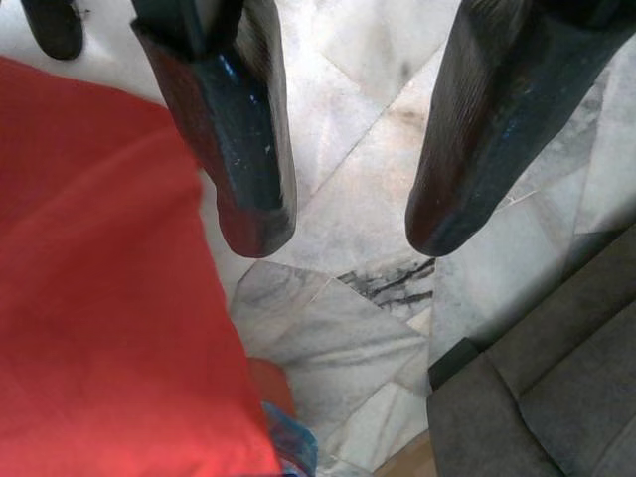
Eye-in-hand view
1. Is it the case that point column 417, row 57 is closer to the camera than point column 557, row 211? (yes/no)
Yes
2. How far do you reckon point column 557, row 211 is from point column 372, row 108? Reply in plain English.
Close to 44.2 centimeters.
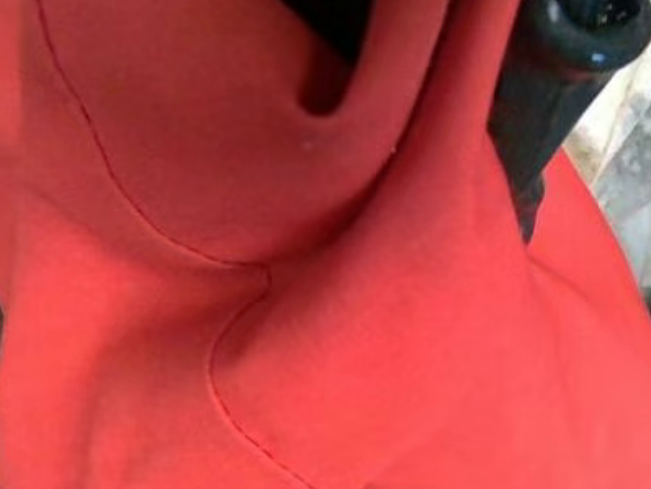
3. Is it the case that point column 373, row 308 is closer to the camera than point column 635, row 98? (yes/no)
Yes
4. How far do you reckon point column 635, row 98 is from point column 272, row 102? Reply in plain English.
Close to 96.0 centimeters.
